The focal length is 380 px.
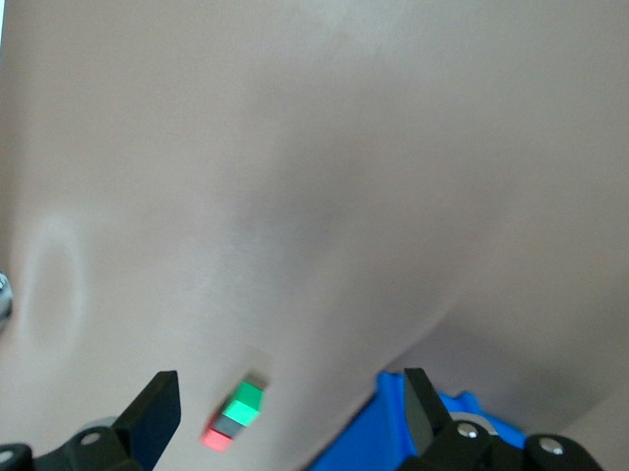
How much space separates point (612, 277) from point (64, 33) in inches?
24.63

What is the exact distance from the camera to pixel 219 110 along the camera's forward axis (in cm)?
37.4

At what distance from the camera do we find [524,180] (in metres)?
0.390

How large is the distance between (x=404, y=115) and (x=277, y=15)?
147mm

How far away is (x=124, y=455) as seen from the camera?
95mm

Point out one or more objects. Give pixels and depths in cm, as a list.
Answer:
- bin (383, 430): 46.4 cm

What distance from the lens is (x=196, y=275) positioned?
0.461 m

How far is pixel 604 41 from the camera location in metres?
0.333

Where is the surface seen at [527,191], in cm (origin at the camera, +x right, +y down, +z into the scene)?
(22.0, -4.7, 39.5)

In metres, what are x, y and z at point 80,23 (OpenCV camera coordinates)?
(-0.216, -0.196, 0.344)

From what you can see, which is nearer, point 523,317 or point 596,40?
point 596,40

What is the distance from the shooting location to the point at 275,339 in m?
0.499

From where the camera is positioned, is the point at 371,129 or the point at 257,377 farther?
the point at 257,377

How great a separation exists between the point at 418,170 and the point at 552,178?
0.453 ft

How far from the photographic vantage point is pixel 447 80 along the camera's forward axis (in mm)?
353

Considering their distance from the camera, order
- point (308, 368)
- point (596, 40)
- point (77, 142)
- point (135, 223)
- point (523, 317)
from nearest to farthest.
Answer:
point (596, 40), point (77, 142), point (135, 223), point (523, 317), point (308, 368)

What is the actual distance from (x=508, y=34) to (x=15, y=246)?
0.578 meters

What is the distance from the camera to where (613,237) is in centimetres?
41.2
